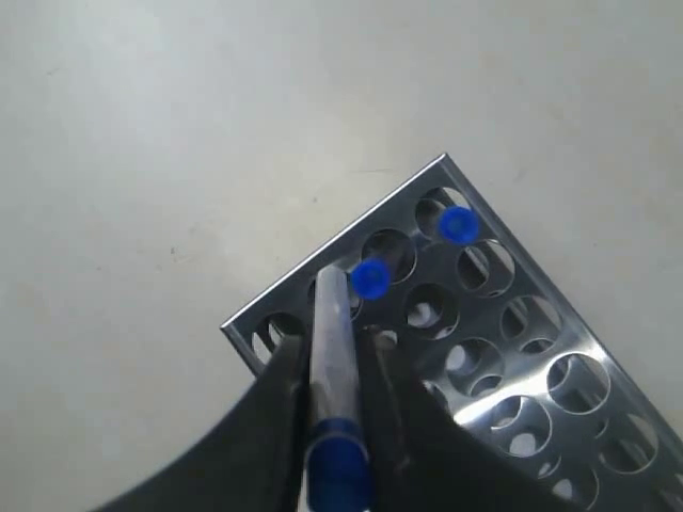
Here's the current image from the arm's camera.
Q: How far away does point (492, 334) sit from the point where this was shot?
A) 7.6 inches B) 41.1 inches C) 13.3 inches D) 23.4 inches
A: A
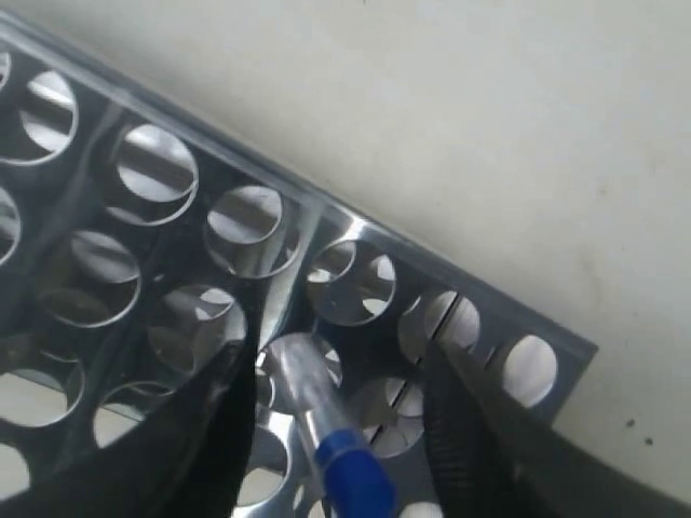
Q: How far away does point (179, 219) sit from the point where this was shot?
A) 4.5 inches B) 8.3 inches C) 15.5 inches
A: A
